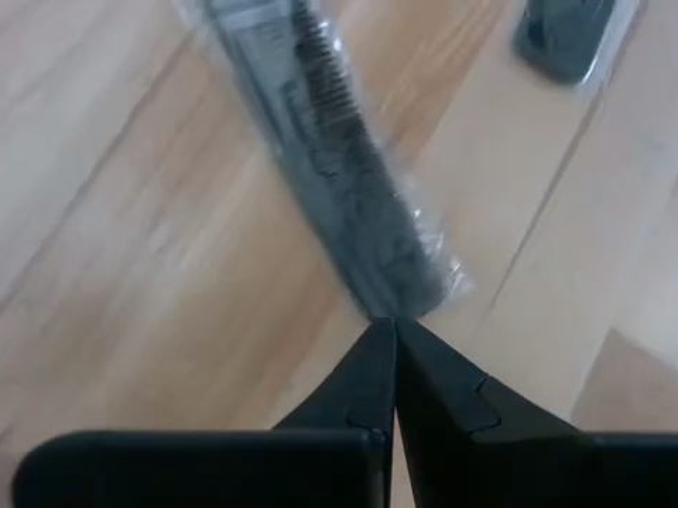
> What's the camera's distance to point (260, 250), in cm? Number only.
13
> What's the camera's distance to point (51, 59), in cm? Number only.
13
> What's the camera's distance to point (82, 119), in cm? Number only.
13
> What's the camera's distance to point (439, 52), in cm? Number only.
15
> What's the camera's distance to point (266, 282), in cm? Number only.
13
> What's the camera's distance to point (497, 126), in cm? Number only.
15
